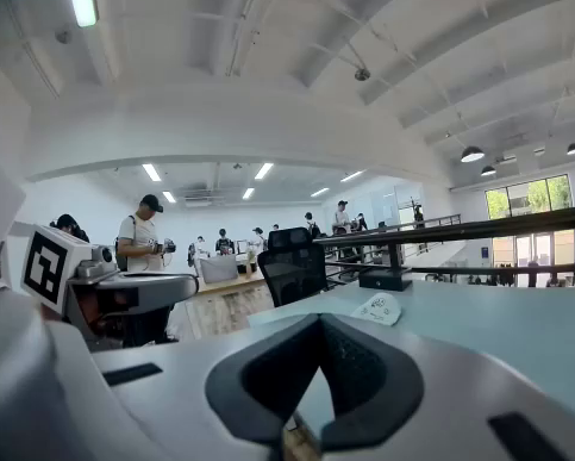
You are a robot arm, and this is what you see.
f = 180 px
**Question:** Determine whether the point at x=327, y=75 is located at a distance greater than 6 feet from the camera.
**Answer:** Yes

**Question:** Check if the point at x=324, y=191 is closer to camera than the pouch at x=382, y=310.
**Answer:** No

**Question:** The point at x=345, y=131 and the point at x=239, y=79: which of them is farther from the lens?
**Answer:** The point at x=345, y=131

